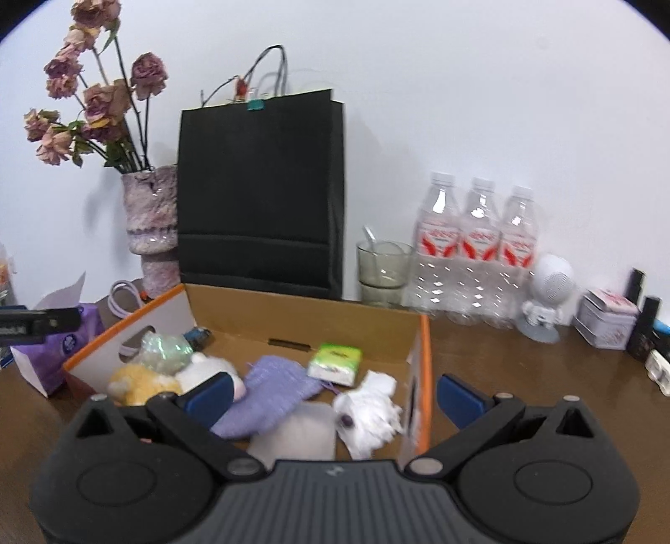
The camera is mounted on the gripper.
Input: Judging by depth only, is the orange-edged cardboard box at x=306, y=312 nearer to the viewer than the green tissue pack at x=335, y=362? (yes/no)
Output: no
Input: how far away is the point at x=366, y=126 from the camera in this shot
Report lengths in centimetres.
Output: It's about 43.3 centimetres away.
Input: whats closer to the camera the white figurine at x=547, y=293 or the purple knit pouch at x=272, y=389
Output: The closer one is the purple knit pouch.
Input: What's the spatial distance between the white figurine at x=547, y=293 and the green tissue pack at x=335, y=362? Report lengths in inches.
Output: Approximately 13.7 inches.
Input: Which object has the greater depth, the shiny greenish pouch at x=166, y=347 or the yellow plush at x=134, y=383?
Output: Probably the shiny greenish pouch.
